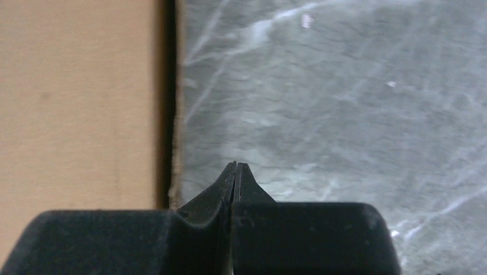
To bring the tool in line with the paper box at (74, 103), nudge it left.
